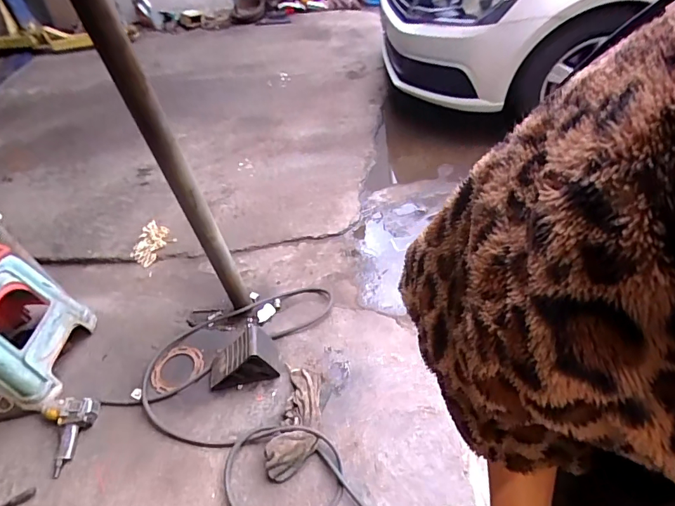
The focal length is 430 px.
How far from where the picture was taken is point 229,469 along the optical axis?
1.317 m

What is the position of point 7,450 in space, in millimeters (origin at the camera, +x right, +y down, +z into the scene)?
(-1101, 659, 1433)

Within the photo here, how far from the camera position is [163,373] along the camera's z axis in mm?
1575

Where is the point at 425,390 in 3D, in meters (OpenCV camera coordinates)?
(0.300, 0.467, 1.457)

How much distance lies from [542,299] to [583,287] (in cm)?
1.7

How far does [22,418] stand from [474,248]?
72.37 inches

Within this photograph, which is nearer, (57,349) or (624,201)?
(624,201)

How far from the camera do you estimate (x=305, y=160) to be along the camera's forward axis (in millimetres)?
2404

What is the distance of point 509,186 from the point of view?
215 mm

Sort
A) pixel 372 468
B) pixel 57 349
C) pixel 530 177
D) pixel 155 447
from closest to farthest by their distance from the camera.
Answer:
pixel 530 177, pixel 372 468, pixel 155 447, pixel 57 349

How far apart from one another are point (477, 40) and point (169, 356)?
174.6cm

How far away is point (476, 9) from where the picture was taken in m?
1.788

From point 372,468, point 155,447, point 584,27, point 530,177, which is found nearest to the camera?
point 530,177

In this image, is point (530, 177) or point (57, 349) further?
point (57, 349)

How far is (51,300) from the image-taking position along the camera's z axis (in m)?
1.535

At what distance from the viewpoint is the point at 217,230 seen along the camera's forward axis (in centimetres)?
141.6

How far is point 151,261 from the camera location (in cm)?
204.4

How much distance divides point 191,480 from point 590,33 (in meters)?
2.194

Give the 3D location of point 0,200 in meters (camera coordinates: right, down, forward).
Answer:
(-1.841, -0.285, 2.350)

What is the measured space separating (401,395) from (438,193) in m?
1.049

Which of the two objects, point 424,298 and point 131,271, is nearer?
point 424,298

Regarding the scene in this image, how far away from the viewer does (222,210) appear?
2.202 m

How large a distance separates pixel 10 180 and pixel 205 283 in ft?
4.510
